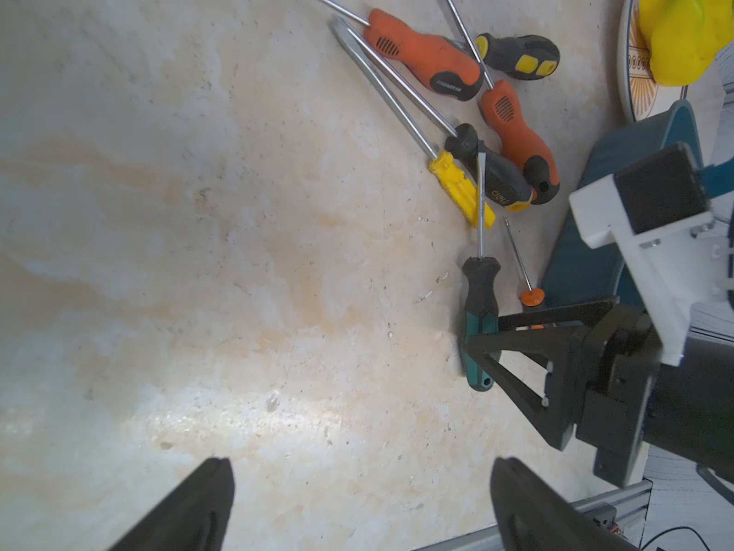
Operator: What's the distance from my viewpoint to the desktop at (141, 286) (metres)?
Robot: Around 0.130 metres.
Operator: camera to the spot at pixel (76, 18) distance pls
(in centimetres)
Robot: 11.4 centimetres, roughly.
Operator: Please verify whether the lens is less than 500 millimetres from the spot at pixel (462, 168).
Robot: yep
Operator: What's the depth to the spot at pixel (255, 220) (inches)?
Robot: That's 6.1 inches.
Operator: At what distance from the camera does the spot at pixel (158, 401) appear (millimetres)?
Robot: Looks like 136 millimetres.
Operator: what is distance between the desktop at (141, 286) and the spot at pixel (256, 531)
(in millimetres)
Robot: Around 142 millimetres.
